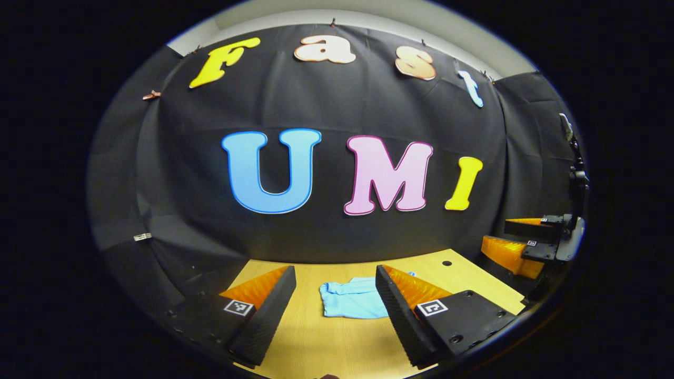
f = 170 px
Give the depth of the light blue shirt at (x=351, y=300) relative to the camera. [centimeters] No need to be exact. 46 cm
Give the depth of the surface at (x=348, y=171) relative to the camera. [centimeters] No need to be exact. 53 cm
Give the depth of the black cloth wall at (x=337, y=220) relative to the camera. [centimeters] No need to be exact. 59 cm
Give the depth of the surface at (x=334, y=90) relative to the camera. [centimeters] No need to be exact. 46 cm
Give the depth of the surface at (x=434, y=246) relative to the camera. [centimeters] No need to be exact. 72 cm
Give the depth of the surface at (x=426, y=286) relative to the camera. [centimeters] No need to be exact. 8 cm
